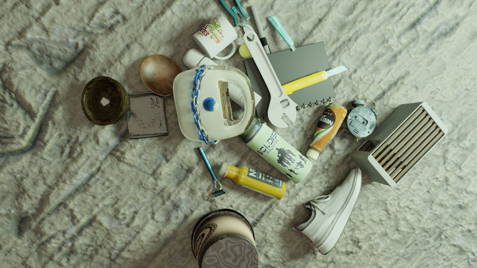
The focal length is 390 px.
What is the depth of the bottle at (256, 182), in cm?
107.5
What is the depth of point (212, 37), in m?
0.998
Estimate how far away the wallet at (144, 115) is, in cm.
102.4
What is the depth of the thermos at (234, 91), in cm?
103.7
